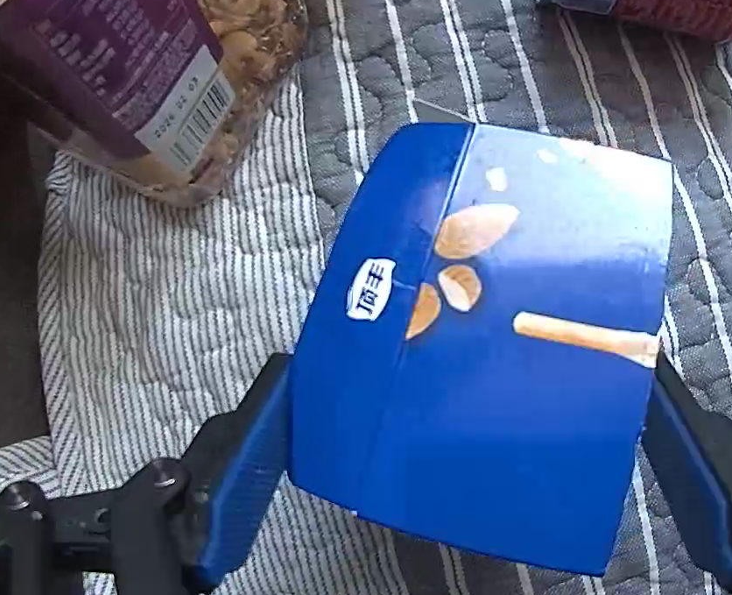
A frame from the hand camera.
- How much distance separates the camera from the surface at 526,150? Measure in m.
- Approximately 0.107 meters.
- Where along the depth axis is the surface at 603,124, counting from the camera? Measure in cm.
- 16.5 centimeters, roughly.
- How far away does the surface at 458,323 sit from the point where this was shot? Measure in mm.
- Close to 97 millimeters.
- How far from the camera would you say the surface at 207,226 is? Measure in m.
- 0.181 meters or so.
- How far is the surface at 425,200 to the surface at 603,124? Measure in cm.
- ~9.7 centimeters
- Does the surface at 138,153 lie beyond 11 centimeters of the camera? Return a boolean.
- True
